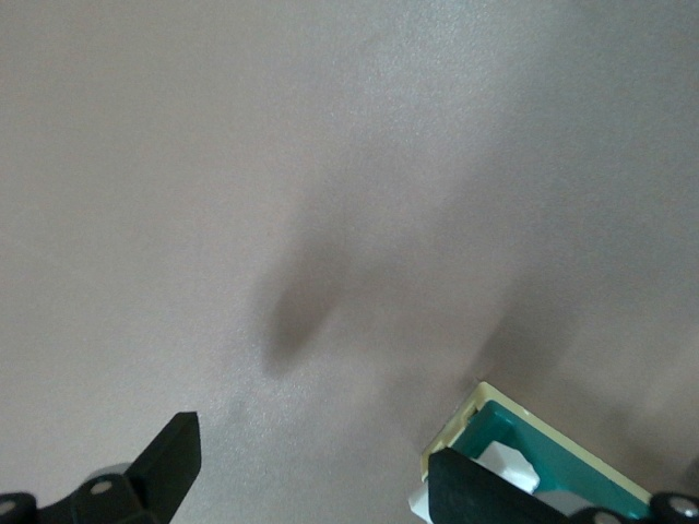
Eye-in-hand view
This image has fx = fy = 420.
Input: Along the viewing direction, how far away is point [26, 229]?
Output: 18.5 centimeters
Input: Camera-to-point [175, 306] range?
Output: 18.0 centimeters
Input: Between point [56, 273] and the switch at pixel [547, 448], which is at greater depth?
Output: Point [56, 273]
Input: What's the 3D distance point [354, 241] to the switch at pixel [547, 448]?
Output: 10.0 centimeters
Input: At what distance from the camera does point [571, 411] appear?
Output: 16.5 centimeters
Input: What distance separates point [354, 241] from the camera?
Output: 16.6 centimeters
